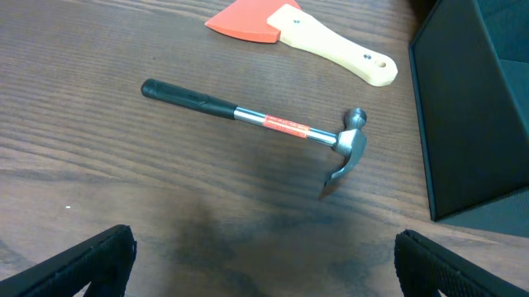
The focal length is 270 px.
**Question:** Would the hammer at [348, 143] remain out ahead of the end effector after it moves 20 cm forward? True or false?
**Answer:** False

**Question:** Left/right offset of the hammer at [348, 143] with respect to the end effector (cm)?
**Answer:** Right 6.0 cm

